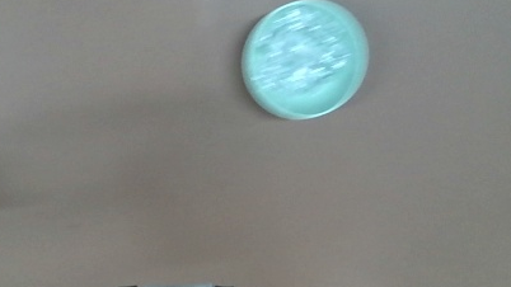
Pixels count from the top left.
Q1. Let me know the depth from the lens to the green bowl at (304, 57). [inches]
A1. roughly 22.8 inches

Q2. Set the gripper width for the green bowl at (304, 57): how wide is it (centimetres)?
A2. roughly 14.4 centimetres

